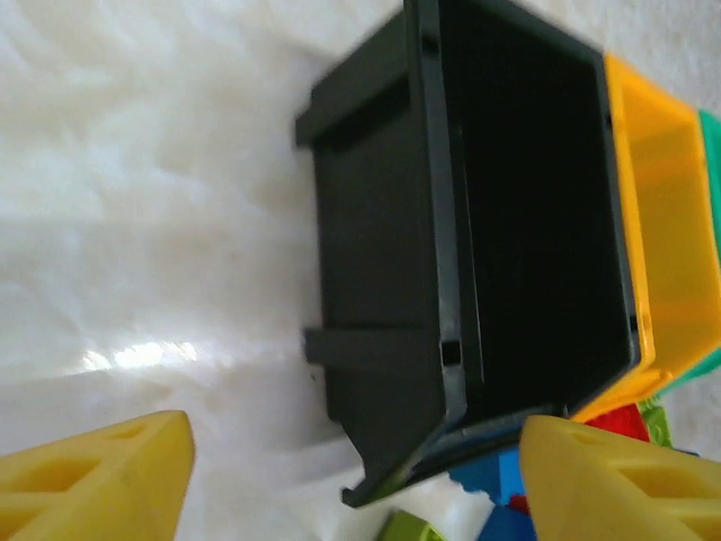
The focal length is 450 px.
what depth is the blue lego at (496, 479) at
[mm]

That's 200 millimetres.

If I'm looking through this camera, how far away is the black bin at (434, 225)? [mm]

124 millimetres or so.

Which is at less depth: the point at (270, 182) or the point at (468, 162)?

Looks like the point at (270, 182).

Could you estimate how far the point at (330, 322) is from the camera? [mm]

Estimated at 184 millimetres.

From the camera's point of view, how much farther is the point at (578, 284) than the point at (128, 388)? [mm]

About 58 millimetres.

